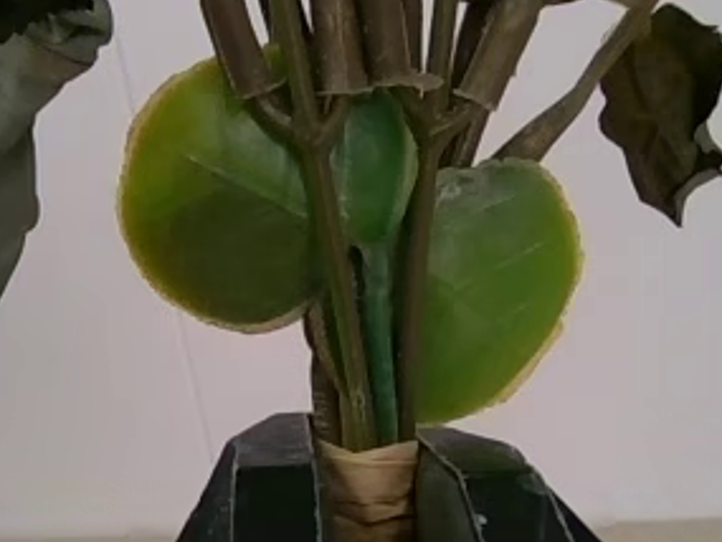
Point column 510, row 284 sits 102 mm from the camera.
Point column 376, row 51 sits 92 mm from the camera.
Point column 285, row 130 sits 92 mm from the camera.
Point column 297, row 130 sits 91 mm from the camera.
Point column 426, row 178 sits 94 mm from the camera.
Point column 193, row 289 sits 94 mm from the camera.
